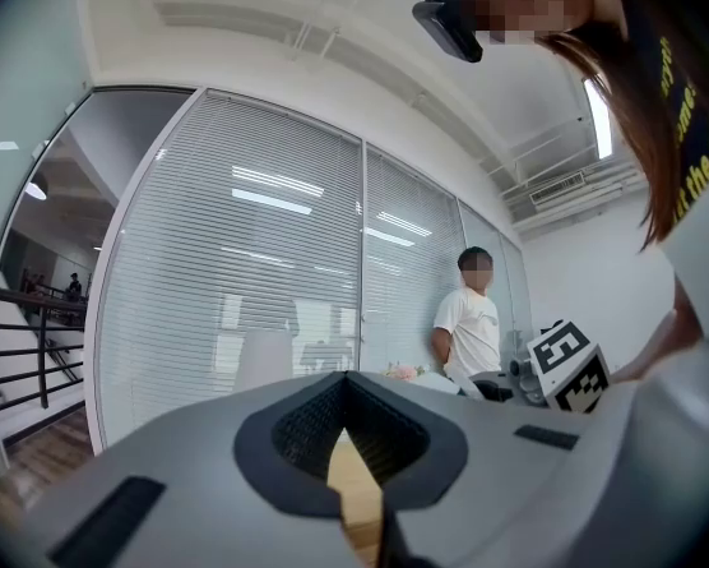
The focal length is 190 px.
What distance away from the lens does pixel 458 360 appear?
0.97 metres

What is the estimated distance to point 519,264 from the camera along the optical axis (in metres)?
2.54

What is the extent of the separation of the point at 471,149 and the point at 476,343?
9.114 feet

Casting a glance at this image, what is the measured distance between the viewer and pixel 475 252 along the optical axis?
1.13m

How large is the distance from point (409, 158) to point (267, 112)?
1.13 m

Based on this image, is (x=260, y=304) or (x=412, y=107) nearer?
(x=260, y=304)

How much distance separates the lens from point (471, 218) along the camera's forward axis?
1763 mm

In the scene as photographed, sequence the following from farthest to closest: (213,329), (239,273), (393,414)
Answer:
1. (239,273)
2. (213,329)
3. (393,414)

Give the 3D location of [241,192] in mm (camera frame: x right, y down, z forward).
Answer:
(-481, -395, 701)

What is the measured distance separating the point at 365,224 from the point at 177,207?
34.07 inches

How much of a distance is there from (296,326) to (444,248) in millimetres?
1191

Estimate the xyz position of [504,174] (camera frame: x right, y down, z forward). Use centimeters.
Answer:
(250.2, -180.3, 248.3)

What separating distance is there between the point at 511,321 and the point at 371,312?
210.2cm

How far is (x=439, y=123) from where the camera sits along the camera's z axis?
1.89 metres

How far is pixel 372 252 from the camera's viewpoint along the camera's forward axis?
3.272ft

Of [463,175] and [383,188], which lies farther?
[463,175]

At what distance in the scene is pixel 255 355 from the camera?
39.9 centimetres

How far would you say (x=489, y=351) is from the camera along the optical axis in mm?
927

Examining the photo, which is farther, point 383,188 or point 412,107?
point 412,107

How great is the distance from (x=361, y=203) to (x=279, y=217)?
468 millimetres

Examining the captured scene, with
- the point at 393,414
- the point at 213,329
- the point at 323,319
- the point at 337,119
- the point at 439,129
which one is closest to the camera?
the point at 393,414

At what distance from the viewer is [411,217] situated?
1229mm

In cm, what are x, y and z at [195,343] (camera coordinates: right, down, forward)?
(-54.7, 21.1, 53.3)
